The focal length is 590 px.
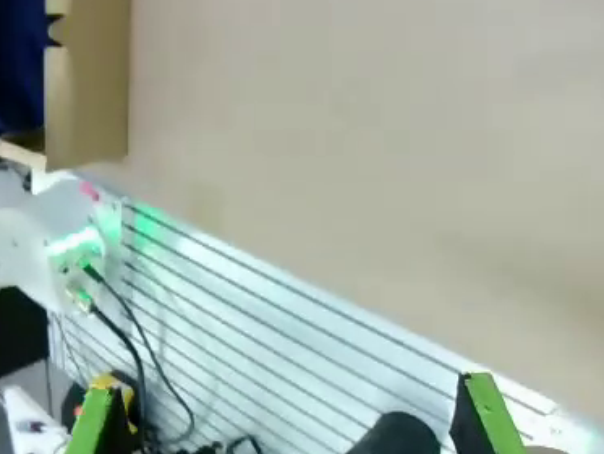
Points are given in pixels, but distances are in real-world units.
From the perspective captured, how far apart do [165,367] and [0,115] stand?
449 mm

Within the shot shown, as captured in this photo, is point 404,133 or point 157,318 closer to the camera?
point 404,133

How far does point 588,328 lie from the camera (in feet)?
1.04

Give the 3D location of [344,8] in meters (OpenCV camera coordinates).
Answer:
(0.028, -0.139, 0.358)

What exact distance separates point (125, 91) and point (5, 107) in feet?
0.39

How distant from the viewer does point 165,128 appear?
1.587 ft

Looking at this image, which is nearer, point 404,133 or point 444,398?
point 404,133

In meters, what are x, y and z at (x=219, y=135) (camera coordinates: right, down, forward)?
(-0.063, -0.071, 0.451)

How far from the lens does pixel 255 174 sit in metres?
0.44

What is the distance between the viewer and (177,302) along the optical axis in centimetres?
75.4

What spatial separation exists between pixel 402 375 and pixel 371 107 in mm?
314

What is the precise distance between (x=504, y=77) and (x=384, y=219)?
123 millimetres

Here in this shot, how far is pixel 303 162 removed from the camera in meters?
0.41

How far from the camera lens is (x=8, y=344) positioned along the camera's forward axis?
2105 mm

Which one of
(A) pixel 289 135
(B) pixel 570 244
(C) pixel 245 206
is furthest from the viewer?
(C) pixel 245 206

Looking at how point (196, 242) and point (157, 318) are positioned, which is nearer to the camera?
point (196, 242)

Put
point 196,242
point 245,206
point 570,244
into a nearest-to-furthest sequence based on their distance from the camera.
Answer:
point 570,244 → point 245,206 → point 196,242

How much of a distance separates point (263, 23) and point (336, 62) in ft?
0.21

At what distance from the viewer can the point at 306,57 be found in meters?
0.39

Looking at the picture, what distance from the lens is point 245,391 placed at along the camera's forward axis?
0.72m

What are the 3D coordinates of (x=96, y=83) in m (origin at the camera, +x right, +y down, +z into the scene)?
(-0.171, -0.122, 0.466)

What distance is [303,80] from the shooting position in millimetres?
391

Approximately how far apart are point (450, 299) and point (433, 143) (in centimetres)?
10.0
